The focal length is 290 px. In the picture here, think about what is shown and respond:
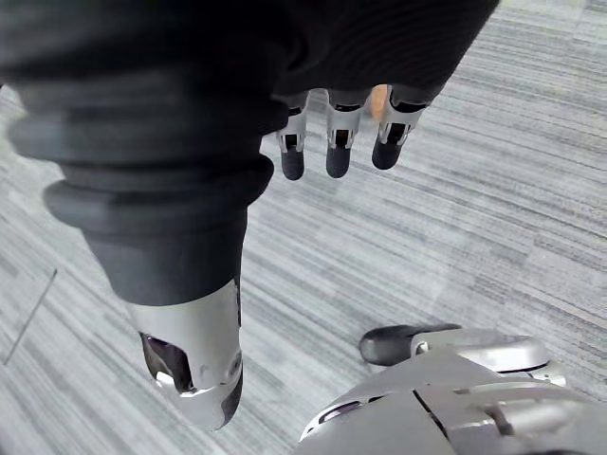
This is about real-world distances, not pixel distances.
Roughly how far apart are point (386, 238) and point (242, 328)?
1.184 feet

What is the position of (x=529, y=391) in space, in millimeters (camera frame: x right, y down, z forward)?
(119, 78, 144)

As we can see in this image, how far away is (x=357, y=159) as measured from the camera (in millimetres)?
646

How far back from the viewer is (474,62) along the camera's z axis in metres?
0.629

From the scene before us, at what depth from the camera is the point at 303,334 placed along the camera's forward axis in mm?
584

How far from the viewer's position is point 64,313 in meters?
0.765

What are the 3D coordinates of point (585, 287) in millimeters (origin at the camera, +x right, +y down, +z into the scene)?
(494, 84, 483)

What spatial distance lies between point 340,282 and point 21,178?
116.2 centimetres

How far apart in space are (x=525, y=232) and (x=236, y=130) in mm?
641

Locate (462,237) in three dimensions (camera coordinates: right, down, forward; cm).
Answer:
(31.7, -0.2, 54.9)

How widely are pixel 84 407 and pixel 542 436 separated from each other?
87.8 centimetres

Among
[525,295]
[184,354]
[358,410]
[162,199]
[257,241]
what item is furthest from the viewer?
[257,241]

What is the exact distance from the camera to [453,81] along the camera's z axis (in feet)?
2.079

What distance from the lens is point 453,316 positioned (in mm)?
523

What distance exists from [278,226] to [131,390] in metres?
0.504

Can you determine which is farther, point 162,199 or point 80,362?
point 80,362

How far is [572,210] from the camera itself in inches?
20.23

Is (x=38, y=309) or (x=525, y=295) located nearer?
(x=525, y=295)

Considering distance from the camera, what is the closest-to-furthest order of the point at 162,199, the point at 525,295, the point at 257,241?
the point at 162,199 < the point at 525,295 < the point at 257,241

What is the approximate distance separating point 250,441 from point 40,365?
2.003 ft

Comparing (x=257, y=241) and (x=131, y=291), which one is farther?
(x=257, y=241)

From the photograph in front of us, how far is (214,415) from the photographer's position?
86 mm

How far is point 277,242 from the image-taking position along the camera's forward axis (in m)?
0.650
